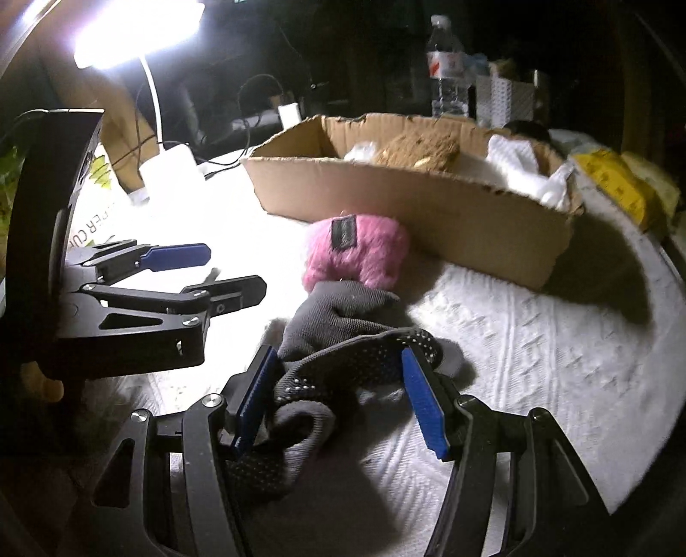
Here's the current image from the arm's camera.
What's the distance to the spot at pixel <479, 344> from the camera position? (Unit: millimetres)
127 millimetres
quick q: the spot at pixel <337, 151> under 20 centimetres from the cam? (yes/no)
No
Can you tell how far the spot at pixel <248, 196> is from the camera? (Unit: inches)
11.5 inches
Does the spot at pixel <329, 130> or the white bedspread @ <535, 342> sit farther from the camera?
The spot at pixel <329, 130>
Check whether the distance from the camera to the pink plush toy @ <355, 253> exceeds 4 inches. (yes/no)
Yes
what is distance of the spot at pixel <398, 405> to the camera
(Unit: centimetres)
11.3 centimetres
